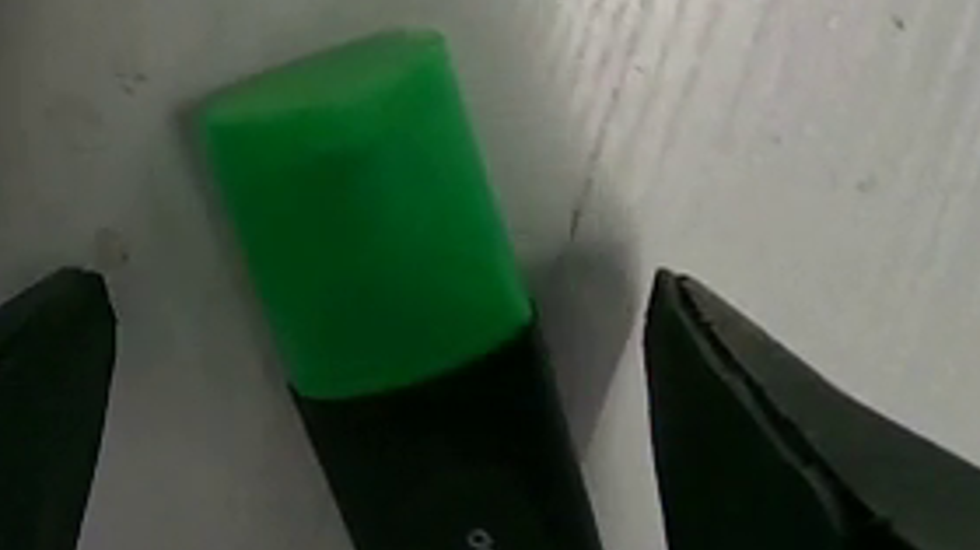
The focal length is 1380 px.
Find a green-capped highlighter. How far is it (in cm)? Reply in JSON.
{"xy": [348, 166], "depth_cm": 13.3}
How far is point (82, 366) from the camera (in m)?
0.137
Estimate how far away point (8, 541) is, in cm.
11.4
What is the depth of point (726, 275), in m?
0.159
